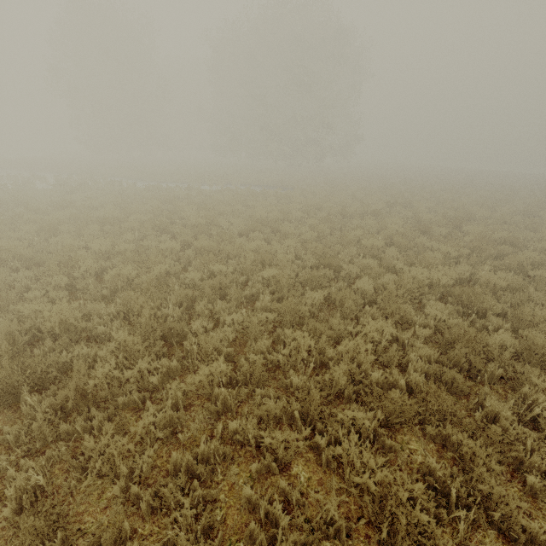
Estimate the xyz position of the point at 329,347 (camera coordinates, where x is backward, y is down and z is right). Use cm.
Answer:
(-461, 126, 96)

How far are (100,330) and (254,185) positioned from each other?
2140 cm

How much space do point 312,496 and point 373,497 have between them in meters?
0.64

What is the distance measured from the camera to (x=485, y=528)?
8.98ft

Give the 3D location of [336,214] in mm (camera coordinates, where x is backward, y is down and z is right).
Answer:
(-13242, -2835, 3083)

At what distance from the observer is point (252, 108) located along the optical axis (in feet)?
111

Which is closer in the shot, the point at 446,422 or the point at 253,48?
the point at 446,422

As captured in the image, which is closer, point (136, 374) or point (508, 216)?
point (136, 374)

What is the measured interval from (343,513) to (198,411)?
80.1 inches

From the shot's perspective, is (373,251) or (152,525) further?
(373,251)

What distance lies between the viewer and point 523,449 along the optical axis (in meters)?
3.41

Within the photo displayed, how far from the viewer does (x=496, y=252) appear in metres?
9.34

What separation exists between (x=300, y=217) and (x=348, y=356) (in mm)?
9654

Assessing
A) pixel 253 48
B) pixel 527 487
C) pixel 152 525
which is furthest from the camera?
pixel 253 48

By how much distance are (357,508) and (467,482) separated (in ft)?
4.24

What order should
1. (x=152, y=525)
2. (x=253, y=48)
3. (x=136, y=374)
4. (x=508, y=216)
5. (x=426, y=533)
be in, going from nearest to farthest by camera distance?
1. (x=426, y=533)
2. (x=152, y=525)
3. (x=136, y=374)
4. (x=508, y=216)
5. (x=253, y=48)

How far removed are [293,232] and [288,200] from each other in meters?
6.31

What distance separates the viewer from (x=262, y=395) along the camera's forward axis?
4008mm
